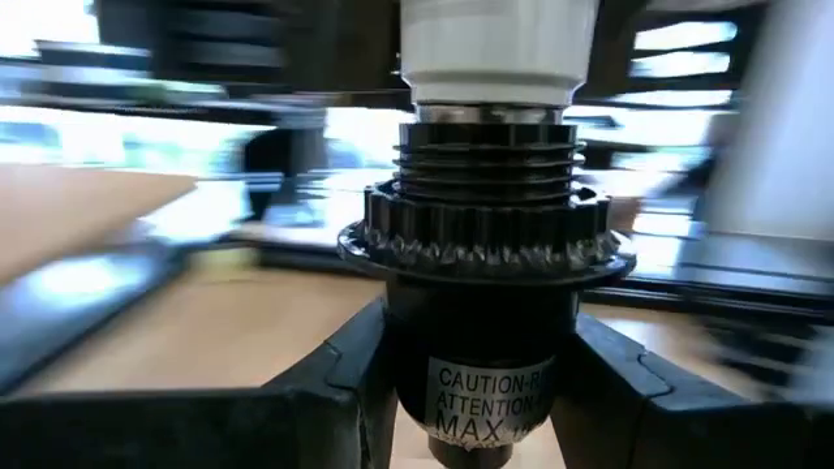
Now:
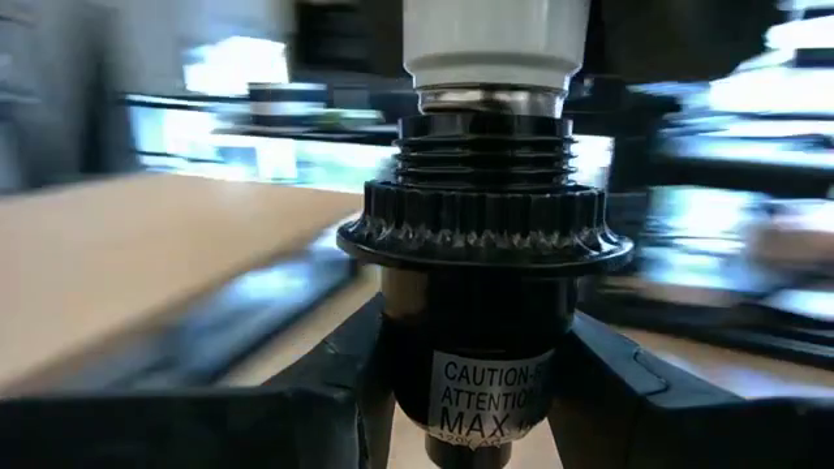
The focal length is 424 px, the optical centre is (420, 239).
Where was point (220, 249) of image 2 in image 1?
[7, 244]
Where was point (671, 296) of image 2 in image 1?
hidden
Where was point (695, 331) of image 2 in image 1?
hidden
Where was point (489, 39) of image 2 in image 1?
moved
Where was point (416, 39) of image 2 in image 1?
moved
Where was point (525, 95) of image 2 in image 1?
moved
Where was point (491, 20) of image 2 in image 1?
moved
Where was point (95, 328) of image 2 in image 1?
out of view
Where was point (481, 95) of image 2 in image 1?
moved
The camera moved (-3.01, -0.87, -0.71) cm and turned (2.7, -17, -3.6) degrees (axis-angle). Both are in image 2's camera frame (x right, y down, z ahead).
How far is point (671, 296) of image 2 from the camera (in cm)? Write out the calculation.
In image 1: hidden, so can't triangulate
Depth by eye ~ 63.7 cm
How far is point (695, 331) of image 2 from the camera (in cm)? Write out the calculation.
In image 1: hidden, so can't triangulate
Depth by eye ~ 56.5 cm
